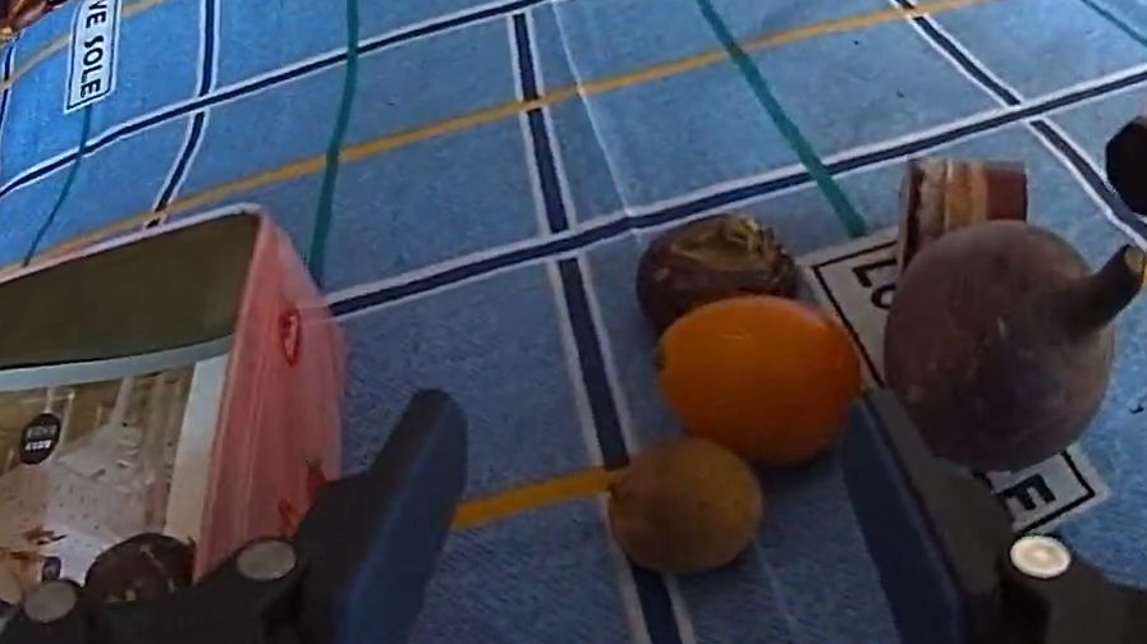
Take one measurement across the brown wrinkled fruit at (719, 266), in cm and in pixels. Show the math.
Physical span ≈ 3.6 cm
Endpoints: (636, 290), (784, 249)
Span in pixels = sqrt((784 - 636)^2 + (290 - 249)^2) = 154 px
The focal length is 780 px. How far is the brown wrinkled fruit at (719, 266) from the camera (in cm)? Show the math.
Distance = focal length * physical span / span in pixels = 780 * 3.6 / 154 = 18.2 cm
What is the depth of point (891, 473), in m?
0.090
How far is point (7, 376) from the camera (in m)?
0.192
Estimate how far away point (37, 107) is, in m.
0.327
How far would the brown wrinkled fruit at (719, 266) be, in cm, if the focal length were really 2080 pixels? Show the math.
Distance = focal length * physical span / span in pixels = 2080 * 3.6 / 154 = 48.6 cm
